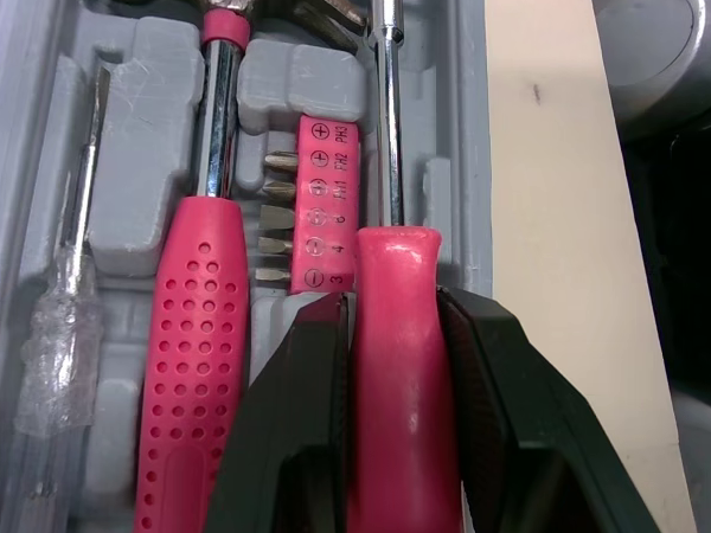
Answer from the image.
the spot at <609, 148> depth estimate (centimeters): 15.9
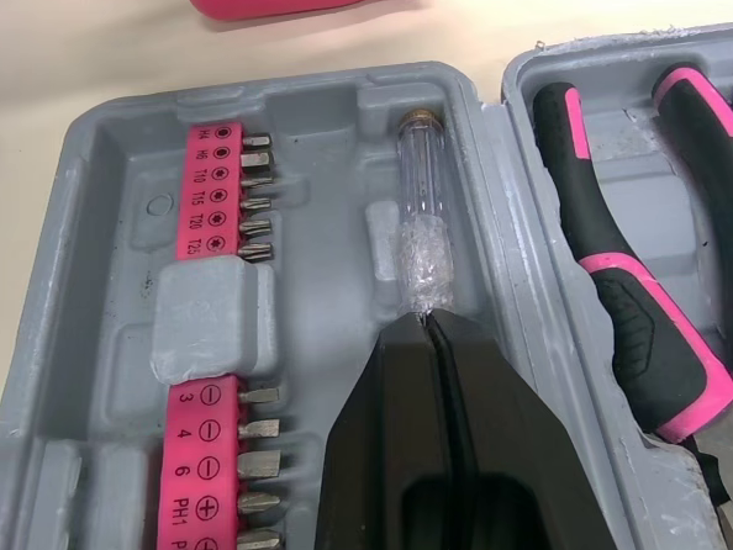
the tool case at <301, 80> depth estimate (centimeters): 14.4
